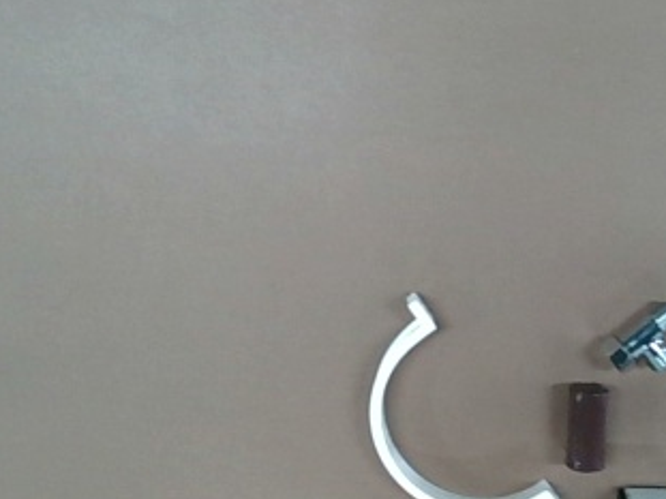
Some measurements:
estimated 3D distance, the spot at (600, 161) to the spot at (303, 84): 21.4 centimetres
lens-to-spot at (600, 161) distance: 57.3 centimetres
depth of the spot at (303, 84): 59.8 centimetres
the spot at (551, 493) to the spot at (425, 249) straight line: 20.5 centimetres
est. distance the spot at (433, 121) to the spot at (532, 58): 7.9 centimetres
